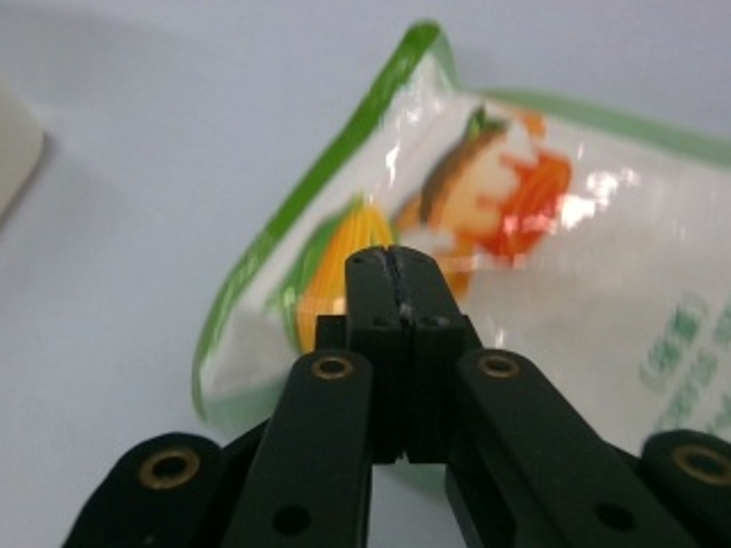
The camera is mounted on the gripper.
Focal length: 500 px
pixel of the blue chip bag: Not in frame.
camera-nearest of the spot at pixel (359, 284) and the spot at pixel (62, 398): The spot at pixel (359, 284).
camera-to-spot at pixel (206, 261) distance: 7.4 inches.
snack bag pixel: (608, 261)
